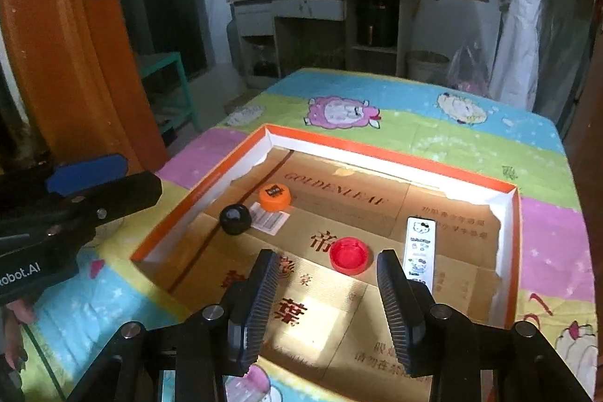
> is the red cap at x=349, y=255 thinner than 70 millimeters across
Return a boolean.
True
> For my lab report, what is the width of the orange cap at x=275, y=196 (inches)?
1.3 inches
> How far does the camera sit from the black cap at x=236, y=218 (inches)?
9.9 inches
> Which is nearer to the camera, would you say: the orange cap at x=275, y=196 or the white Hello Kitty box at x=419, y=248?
The white Hello Kitty box
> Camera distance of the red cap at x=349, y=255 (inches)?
8.9 inches
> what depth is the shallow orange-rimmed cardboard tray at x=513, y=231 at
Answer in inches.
8.6 inches
